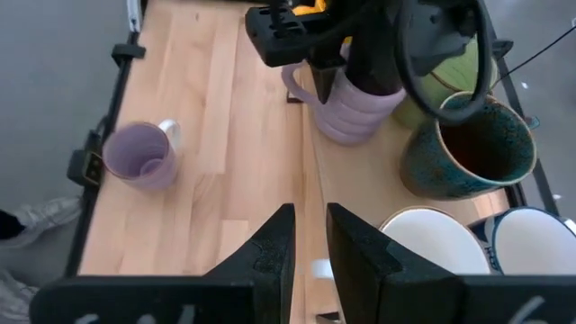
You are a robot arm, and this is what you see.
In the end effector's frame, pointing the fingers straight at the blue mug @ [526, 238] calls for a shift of 19.7 cm to the right and 9.0 cm down.
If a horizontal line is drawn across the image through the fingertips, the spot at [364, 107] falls above it.
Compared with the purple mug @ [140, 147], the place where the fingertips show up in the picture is lower.
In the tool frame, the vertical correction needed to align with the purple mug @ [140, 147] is 7.7 cm down.
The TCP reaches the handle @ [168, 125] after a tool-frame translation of 18.4 cm to the left, 4.1 cm down and 32.8 cm forward.
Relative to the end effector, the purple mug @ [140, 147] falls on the left.
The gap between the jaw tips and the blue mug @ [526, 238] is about 24.4 cm.
